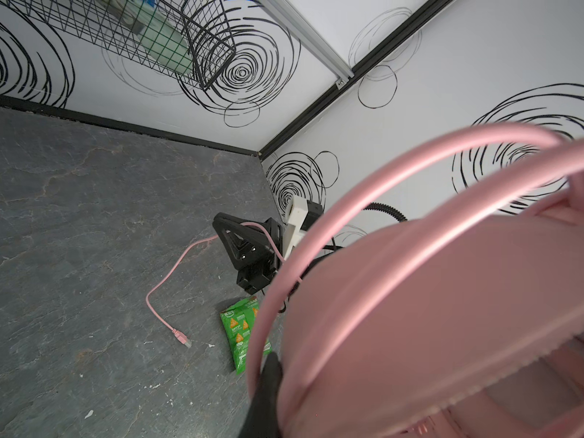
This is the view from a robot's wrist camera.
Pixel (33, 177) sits 42.1 cm from the camera.
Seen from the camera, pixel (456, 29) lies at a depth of 64.4 cm.
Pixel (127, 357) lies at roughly 42.4 cm from the camera.
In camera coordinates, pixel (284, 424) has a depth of 6.6 cm.
